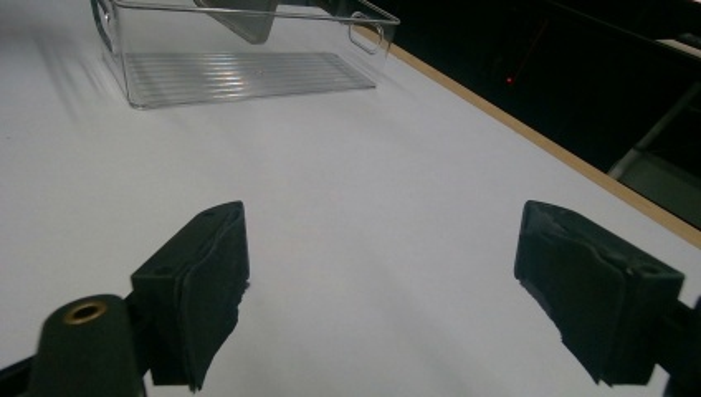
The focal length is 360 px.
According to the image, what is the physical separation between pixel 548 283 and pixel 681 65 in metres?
1.083

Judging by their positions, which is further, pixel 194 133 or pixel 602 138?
pixel 602 138

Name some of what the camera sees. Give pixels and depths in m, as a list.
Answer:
- tray (247,76): 0.333 m

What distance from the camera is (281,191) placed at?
9.25 inches

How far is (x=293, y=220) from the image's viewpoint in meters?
0.218

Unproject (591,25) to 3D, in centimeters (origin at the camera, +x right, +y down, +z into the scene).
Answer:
(61.7, -44.3, 90.6)

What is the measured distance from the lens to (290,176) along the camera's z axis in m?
0.249

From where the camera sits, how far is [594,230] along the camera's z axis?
77 millimetres

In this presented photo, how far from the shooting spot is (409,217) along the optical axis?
0.248m

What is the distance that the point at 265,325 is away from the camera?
0.538ft

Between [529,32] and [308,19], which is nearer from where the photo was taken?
[308,19]

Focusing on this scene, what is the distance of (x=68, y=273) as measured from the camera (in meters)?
0.159

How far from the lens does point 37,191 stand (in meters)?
0.187

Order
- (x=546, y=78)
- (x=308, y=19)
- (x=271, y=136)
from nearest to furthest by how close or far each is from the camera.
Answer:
(x=271, y=136), (x=308, y=19), (x=546, y=78)

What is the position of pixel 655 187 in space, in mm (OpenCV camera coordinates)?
(1175, -45, 1364)

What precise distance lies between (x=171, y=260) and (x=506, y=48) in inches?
75.74

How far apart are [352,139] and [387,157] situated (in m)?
0.034

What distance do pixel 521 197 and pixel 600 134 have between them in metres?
1.459
